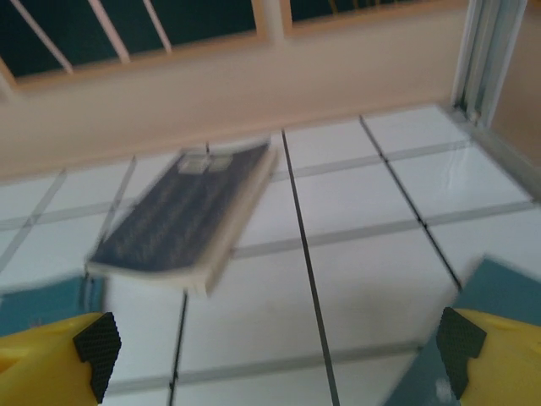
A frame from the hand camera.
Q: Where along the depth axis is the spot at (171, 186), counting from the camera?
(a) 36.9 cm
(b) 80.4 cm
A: a
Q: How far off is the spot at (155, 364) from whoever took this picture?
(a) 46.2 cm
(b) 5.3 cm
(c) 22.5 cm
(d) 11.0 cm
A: c
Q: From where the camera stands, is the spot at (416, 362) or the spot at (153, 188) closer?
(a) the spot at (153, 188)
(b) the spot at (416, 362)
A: b
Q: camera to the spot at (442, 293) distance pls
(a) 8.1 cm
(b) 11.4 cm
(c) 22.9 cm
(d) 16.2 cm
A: c
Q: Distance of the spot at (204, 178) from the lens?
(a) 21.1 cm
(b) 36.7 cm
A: b
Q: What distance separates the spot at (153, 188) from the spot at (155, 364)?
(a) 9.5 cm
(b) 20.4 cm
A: b
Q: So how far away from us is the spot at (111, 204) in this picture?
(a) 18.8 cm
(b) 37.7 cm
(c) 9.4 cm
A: b
